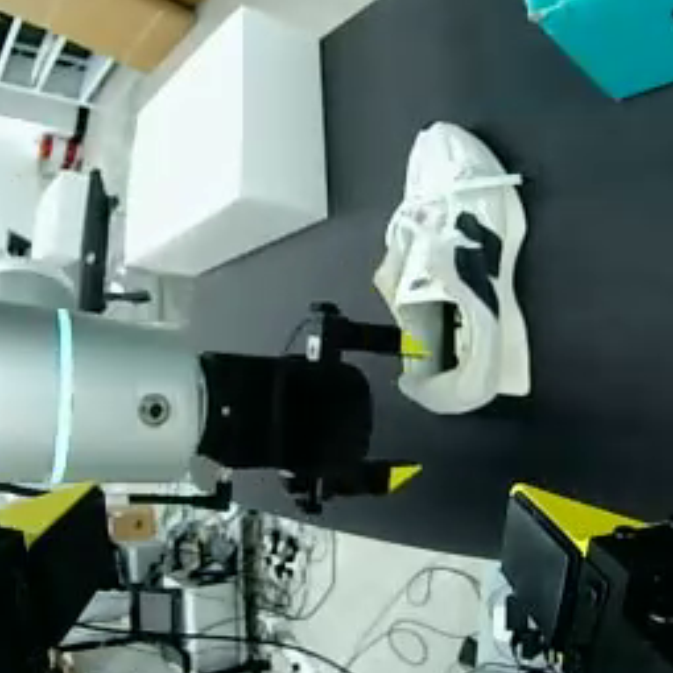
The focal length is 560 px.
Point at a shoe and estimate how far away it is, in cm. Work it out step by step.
Pixel: (455, 228)
Endpoints: (378, 270), (512, 265)
Size in the image = √((512 − 378)² + (270 − 265)²) = 134 px
Real size ≈ 12.6 cm
Distance from the camera = focal length × real size / size in the image = 560 × 12.6 / 134 = 52.7 cm
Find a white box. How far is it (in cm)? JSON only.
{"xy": [228, 162], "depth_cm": 67.5}
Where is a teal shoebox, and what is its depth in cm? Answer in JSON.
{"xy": [650, 6], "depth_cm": 29.9}
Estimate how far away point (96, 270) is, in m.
1.739
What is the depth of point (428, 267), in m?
0.466
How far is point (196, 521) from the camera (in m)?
2.208
